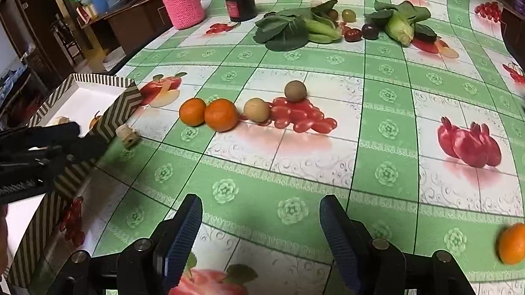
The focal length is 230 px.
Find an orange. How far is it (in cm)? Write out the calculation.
Pixel: (220, 114)
Opposite edges: (209, 103), (233, 127)
Size in the image = sqrt((233 - 209)**2 + (127 - 103)**2) = 34 px
Actual size ~ 3.3 cm
Depth = focal length * actual size / size in the image = 230 * 3.3 / 34 = 22.3 cm
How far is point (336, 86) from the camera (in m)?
0.243
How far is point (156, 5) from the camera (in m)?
1.189
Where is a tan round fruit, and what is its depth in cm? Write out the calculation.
Pixel: (256, 110)
Opposite edges: (244, 105), (269, 114)
Size in the image = sqrt((269 - 244)**2 + (114 - 105)**2) = 27 px
Actual size ~ 2.5 cm
Depth = focal length * actual size / size in the image = 230 * 2.5 / 27 = 21.3 cm
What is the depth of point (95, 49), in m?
1.674
